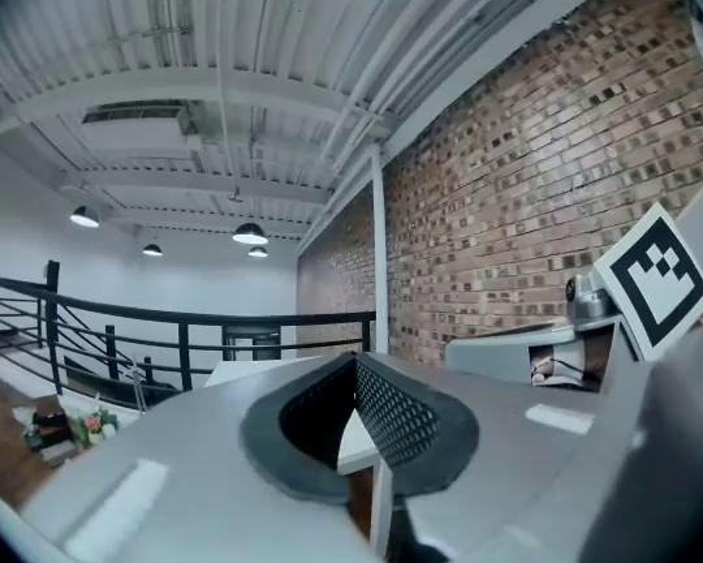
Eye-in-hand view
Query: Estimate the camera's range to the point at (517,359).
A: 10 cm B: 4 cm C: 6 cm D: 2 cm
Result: A: 10 cm
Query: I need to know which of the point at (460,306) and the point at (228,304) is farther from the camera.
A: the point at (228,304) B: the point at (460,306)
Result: A: the point at (228,304)
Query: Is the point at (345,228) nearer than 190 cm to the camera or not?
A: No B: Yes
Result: A: No
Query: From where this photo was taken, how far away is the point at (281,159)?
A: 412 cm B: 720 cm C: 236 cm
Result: C: 236 cm
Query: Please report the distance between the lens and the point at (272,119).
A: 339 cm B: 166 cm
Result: B: 166 cm
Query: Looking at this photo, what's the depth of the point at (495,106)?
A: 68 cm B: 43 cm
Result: A: 68 cm
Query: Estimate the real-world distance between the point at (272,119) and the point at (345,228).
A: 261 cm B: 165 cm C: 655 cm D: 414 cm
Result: B: 165 cm
